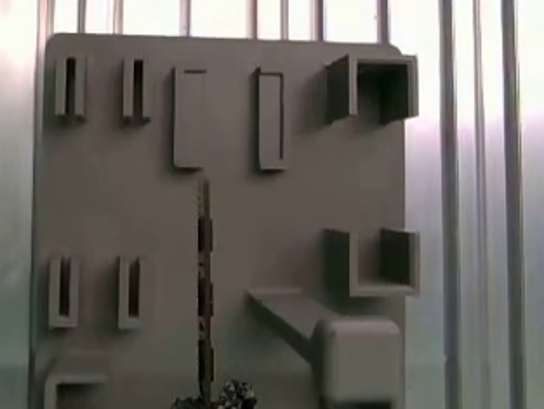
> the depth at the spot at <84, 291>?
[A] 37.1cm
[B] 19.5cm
A
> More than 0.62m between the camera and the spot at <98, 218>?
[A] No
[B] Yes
A
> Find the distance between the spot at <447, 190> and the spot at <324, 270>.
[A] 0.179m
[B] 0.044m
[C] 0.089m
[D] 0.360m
C
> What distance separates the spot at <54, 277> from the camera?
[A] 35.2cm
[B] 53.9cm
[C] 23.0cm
A
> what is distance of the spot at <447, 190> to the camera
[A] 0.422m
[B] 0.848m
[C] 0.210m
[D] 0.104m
A
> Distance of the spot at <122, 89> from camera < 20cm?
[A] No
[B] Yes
A
